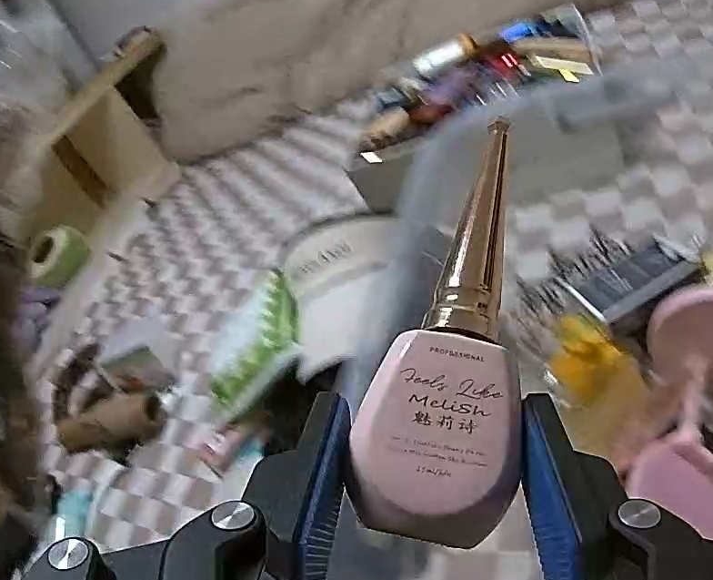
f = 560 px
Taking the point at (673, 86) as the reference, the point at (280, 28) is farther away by 0.75 m.
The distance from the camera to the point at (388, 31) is 0.98 m.
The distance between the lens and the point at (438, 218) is 0.33 m.
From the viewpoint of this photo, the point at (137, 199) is 1.23 m away.
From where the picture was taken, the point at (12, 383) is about 0.12 m away.
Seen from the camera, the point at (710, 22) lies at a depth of 0.62 m.
